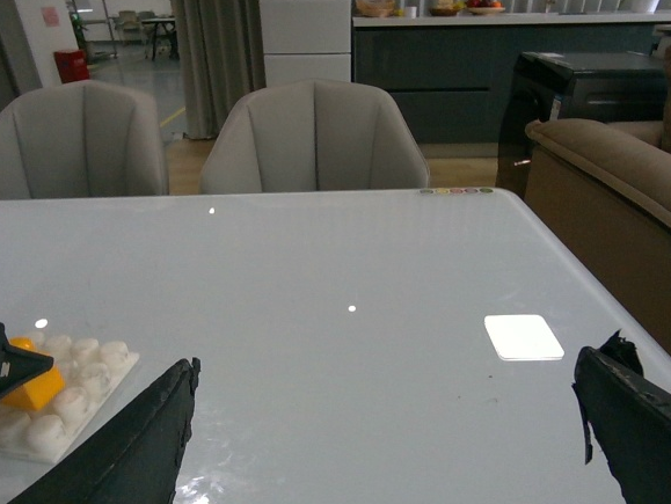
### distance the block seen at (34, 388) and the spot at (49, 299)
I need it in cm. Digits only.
25.5

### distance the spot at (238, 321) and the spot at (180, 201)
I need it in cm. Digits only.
40.6

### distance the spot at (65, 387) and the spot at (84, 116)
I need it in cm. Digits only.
83.9

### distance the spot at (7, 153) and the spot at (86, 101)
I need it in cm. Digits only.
21.7

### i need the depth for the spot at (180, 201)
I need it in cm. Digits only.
86.2

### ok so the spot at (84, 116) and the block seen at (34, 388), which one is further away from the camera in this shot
spot at (84, 116)

